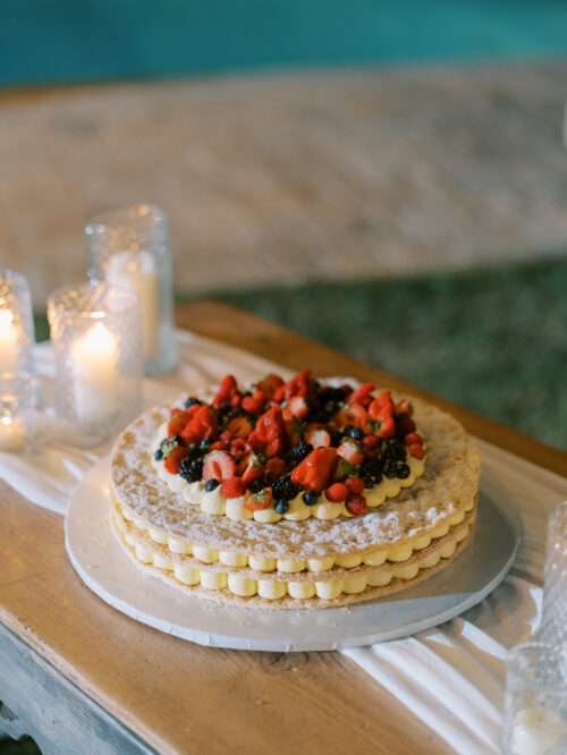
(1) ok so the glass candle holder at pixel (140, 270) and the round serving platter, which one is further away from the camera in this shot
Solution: glass candle holder
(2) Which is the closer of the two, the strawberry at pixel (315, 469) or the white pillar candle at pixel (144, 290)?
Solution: strawberry
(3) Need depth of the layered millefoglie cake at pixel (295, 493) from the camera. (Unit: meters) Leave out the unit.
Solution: 1.53
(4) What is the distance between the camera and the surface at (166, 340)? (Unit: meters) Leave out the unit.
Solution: 1.97
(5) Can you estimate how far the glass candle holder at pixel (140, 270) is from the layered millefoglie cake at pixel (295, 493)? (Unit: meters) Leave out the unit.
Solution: 0.51
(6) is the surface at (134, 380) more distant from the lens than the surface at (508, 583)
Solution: yes
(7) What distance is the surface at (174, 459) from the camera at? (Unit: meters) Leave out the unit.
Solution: 1.58
